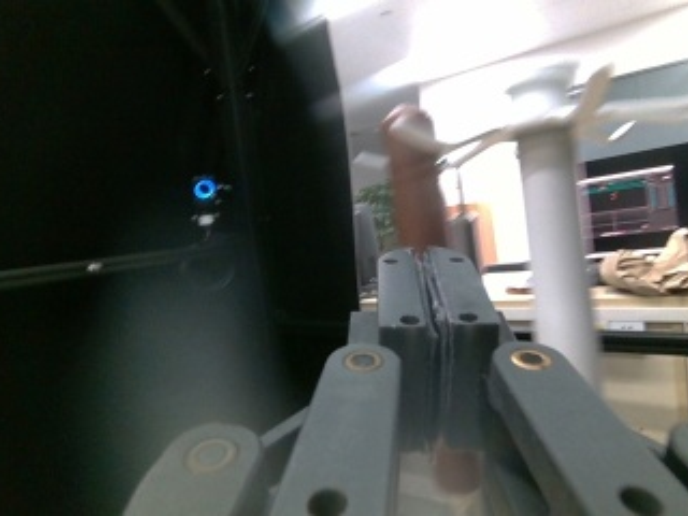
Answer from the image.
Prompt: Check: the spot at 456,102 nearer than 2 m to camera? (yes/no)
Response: No.

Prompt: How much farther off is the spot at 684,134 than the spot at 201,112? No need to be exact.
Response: 1.7 m.

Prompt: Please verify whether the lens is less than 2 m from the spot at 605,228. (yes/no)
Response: Yes.

